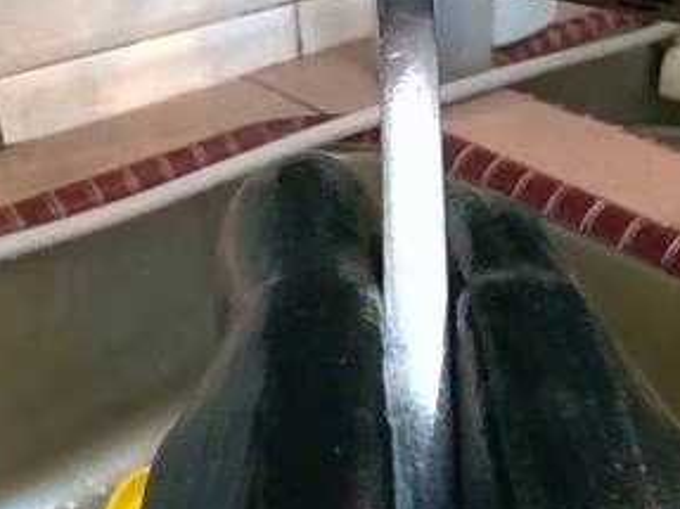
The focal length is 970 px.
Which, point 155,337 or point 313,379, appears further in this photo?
point 155,337

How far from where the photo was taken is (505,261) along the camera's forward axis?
0.254ft

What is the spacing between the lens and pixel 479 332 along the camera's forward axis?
0.070 metres

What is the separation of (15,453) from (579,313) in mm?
422

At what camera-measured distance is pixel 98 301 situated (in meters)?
0.444

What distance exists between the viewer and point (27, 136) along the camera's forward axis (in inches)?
18.97

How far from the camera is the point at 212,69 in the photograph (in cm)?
53.9

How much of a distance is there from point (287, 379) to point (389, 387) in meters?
0.012

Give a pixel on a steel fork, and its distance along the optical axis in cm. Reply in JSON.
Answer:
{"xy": [411, 86], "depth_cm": 9.2}

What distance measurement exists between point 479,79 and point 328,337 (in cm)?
46.0

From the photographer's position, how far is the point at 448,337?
7.5 centimetres

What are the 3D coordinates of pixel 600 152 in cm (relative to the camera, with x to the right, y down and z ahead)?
(12.4, -4.9, 45.5)

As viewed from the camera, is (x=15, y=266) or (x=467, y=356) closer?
(x=467, y=356)

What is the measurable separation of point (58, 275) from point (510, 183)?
0.209 meters

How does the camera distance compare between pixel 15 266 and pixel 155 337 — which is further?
pixel 155 337

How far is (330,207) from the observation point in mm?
88

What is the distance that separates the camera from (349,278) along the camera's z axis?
0.245ft

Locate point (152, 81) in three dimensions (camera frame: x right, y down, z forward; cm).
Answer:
(-10.3, -9.5, 51.7)
